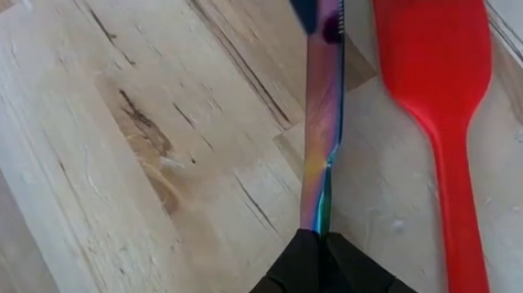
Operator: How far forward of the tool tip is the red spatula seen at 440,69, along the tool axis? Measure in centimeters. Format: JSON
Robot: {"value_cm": 3.2}
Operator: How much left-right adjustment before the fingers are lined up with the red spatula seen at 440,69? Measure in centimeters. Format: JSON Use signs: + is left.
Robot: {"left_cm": -4.3}
